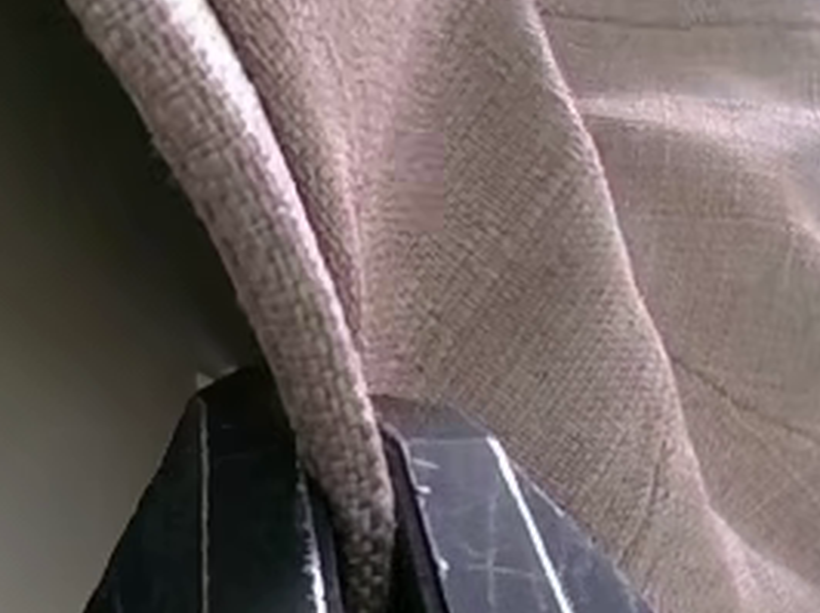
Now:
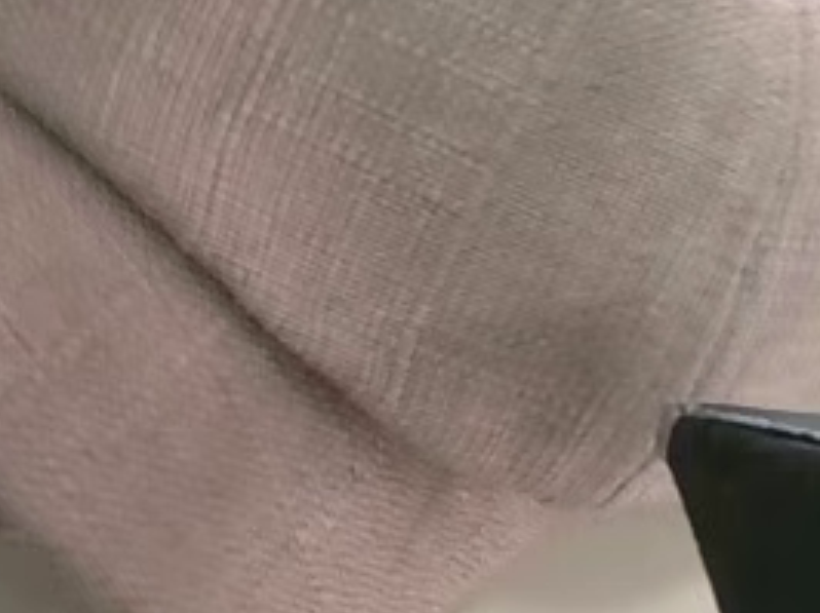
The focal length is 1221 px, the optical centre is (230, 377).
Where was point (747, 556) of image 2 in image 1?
on the gripper
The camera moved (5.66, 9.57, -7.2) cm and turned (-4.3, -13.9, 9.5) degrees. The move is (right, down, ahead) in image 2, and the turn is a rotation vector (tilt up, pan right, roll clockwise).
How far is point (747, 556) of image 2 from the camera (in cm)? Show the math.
Same point in image 1: it moves with the camera, so can't triangulate
Depth by eye ≈ 8.9 cm
